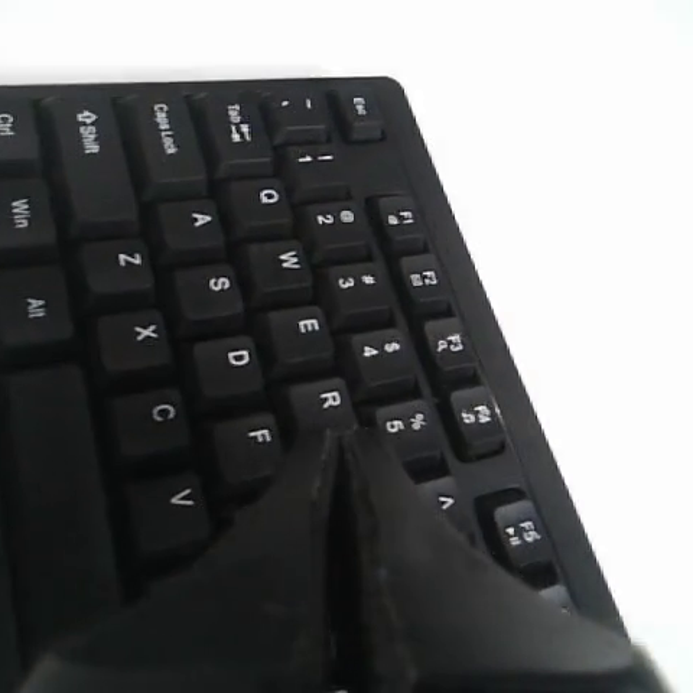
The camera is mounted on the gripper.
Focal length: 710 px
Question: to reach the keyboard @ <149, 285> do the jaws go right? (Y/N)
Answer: N

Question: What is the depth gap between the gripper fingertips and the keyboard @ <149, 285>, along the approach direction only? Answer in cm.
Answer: I'd say 5.6 centimetres.

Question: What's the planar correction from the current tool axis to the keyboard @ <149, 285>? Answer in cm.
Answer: Shift 4.2 centimetres left and 2.3 centimetres up.

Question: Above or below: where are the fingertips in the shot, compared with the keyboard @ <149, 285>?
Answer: The fingertips appear below the keyboard @ <149, 285> in the shot.

